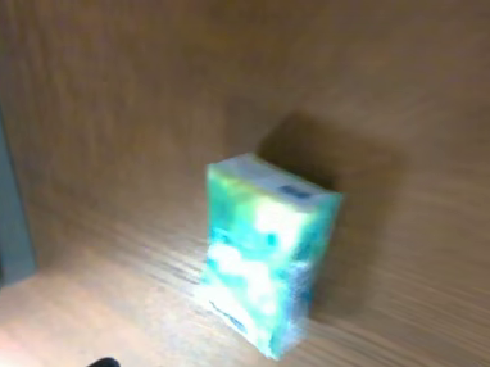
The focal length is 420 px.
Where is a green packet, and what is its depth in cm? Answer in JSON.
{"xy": [273, 211], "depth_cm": 15.2}
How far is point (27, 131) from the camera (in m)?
0.302
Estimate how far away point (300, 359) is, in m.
0.216
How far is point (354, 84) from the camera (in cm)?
15.4
